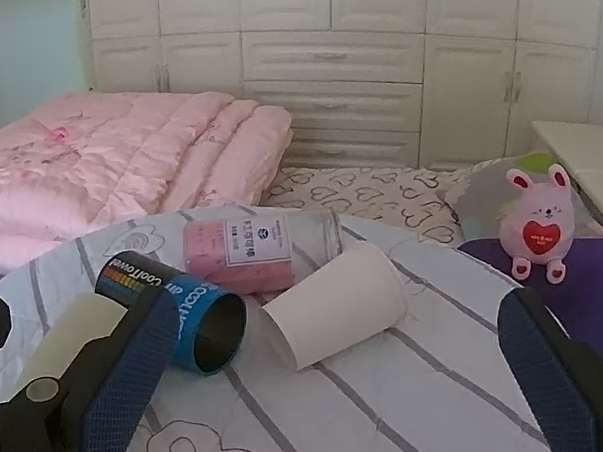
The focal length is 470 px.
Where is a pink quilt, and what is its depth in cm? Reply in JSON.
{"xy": [83, 164], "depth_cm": 106.4}
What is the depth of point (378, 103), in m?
2.021
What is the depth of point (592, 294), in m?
0.630
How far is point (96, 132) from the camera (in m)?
1.266
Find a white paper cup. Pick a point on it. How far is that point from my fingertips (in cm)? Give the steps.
Where the fingertips would meet: at (339, 300), depth ≈ 12.9 cm
White paper cup: at (351, 299), depth ≈ 32.0 cm
Ahead = object depth - fingertip depth = 32.0 - 12.9 = 19.1 cm
Right of the fingertips ≈ 1.0 cm
Down from the fingertips ≈ 5.3 cm
Straight-line distance = √(ahead² + right² + down²) = √(19.1² + 1.0² + 5.3²) = 19.8 cm
